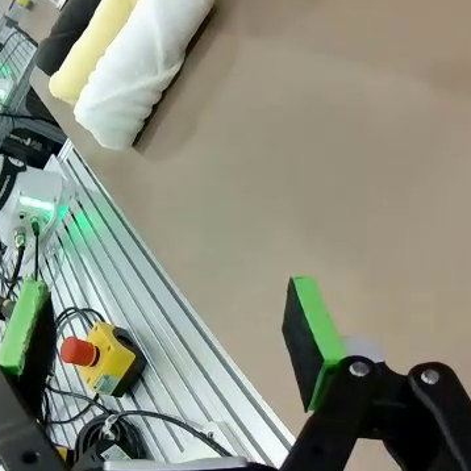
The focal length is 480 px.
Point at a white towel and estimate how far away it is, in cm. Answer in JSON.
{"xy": [141, 62], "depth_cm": 50.6}
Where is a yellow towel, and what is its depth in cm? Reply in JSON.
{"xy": [67, 82], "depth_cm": 65.4}
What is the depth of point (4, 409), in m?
0.08
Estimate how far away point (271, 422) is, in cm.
43.7
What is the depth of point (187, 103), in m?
0.51
